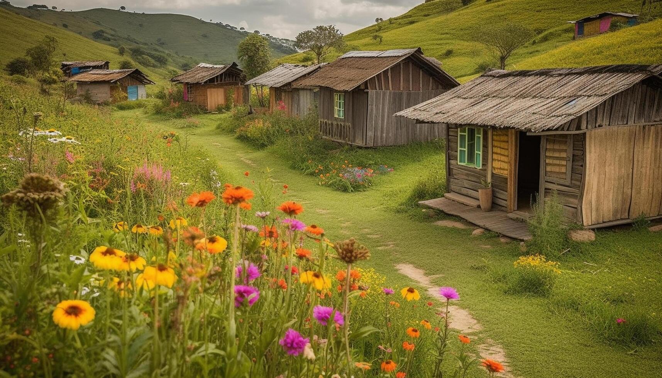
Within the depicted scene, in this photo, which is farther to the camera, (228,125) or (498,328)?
(228,125)

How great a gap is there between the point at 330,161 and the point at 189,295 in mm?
14997

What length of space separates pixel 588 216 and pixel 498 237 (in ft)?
5.12

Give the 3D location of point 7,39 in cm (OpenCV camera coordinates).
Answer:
(-3263, -1507, 5366)

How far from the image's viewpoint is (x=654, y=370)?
5.32 m

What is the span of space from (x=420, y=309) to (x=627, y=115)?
18.9ft

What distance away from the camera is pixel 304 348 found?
2078 millimetres

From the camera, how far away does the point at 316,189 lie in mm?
14273

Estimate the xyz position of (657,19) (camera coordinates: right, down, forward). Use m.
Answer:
(20.22, -10.52, 32.94)

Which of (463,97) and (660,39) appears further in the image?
(660,39)

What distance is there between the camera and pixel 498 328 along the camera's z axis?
20.7ft

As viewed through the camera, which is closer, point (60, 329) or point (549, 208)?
point (60, 329)

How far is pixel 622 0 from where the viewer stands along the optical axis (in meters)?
48.2

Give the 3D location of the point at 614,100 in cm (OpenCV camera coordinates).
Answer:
(490, -153, 922)

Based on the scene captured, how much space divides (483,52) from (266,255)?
135 feet

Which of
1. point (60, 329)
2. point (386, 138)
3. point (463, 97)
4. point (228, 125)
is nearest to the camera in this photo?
point (60, 329)

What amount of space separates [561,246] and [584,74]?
3.66m

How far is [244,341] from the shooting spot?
203cm

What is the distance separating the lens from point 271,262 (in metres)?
3.03

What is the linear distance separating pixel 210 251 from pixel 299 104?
21620mm

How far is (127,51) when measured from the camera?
3123 inches

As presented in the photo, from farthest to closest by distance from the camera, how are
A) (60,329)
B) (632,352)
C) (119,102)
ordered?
(119,102)
(632,352)
(60,329)

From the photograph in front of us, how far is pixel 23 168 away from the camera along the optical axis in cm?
618
